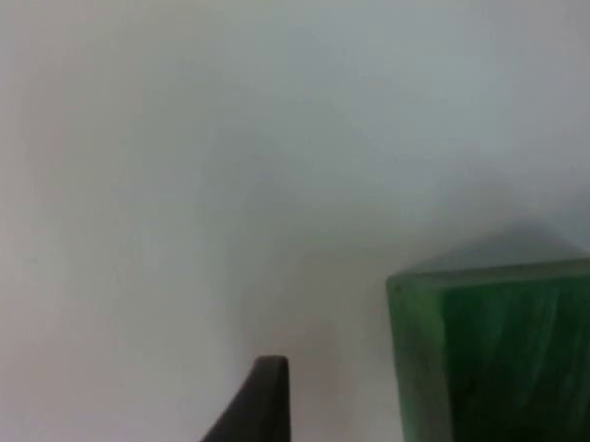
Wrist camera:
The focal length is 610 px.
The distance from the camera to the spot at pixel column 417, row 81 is 144 mm.
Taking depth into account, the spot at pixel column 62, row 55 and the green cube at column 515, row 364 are 118 mm apart.
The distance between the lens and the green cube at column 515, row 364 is 91 mm.
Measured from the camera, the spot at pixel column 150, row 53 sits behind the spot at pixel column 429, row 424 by 39 mm.
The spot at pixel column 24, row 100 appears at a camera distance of 145 mm.
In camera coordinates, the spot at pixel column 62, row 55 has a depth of 146 mm.
